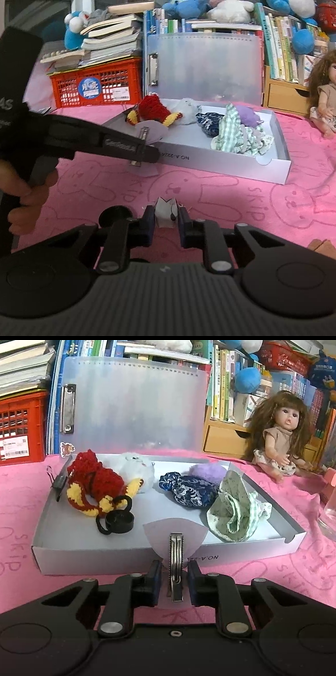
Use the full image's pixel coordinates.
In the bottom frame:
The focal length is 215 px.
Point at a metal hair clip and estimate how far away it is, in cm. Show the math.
Pixel: (176, 560)
Endpoints: (176, 532), (176, 601)
Apparent size = 601 - 532 = 69 px
Actual size: about 4.8 cm
Depth = focal length * actual size / apparent size = 215 * 4.8 / 69 = 15.0 cm
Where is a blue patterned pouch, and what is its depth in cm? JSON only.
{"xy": [191, 492], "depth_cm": 27.5}
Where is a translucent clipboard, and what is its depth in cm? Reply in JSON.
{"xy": [133, 407], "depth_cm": 40.6}
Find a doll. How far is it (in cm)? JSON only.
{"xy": [281, 438], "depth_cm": 49.1}
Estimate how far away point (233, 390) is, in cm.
52.7
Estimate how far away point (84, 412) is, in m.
0.360
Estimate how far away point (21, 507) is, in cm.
23.8
